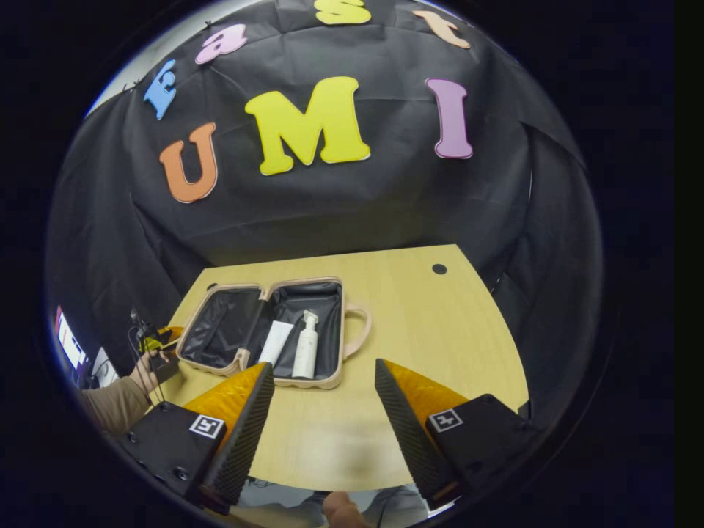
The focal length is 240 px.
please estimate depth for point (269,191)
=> 28.9in
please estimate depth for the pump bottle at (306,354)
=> 18.7in
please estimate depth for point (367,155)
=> 26.2in
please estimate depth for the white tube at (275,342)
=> 20.6in
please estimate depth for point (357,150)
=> 25.9in
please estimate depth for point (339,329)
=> 20.8in
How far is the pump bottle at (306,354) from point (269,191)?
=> 23.1in
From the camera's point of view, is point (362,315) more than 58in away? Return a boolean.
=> false
